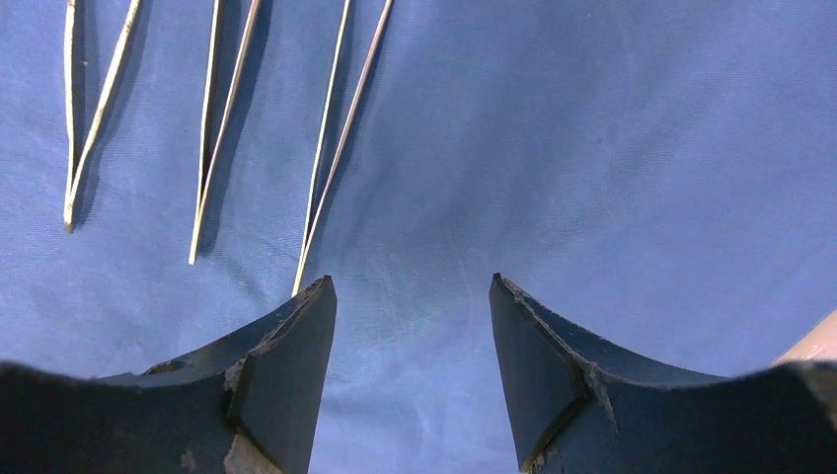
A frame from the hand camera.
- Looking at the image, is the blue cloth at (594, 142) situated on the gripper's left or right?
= right
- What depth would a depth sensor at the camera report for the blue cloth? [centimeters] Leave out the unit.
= 15.2
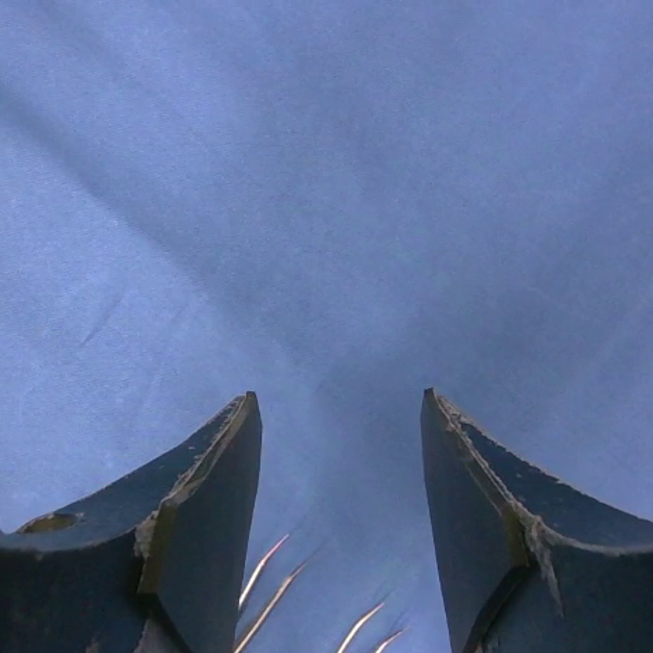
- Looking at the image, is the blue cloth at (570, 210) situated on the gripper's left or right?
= right
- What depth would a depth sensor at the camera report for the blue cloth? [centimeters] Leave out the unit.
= 20.5
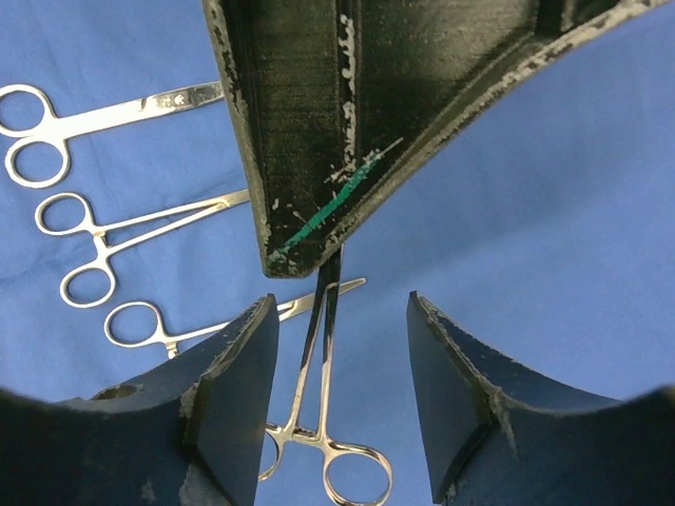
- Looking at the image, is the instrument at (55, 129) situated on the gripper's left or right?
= left
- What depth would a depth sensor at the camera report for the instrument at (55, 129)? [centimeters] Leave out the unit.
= 22.9
